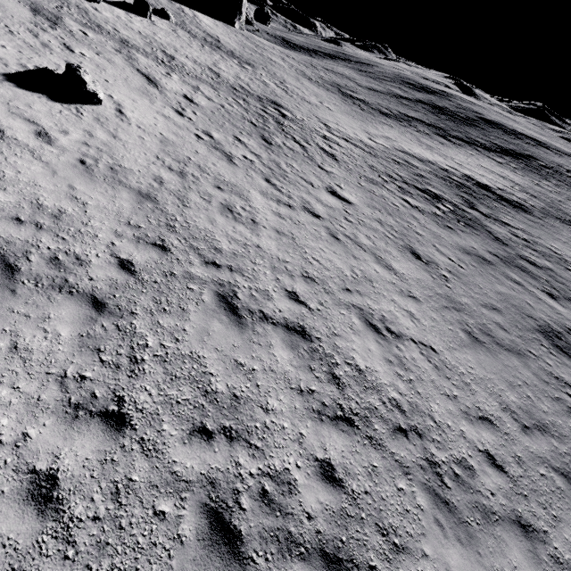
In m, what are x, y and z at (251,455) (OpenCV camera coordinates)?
(-0.57, 2.83, 4.76)

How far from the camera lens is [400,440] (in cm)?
596

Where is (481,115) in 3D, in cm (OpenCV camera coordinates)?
(3586, -3112, 5228)

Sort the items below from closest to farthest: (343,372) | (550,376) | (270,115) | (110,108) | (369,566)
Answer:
(369,566), (343,372), (550,376), (110,108), (270,115)

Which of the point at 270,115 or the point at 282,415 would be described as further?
the point at 270,115

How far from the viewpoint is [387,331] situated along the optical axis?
824 centimetres

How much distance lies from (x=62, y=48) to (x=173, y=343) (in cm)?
1606

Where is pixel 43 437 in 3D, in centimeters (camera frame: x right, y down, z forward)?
(-332, 208, 391)

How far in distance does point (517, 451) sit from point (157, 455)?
316 inches

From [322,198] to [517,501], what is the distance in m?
11.6

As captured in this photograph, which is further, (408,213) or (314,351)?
(408,213)

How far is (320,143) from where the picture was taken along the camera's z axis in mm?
19625

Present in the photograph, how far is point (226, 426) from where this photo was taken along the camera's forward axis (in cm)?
492

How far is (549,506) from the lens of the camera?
612 centimetres

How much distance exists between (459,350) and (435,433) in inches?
136

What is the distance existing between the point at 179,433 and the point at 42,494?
1.69 meters

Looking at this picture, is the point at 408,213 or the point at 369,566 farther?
the point at 408,213

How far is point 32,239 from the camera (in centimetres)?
583

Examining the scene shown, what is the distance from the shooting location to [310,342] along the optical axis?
6934 millimetres

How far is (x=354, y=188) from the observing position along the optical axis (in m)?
15.7

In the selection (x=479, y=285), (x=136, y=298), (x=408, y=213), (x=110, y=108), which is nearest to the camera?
(x=136, y=298)

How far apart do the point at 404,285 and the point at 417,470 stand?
20.3ft

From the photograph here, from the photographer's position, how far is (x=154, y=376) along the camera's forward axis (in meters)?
5.00
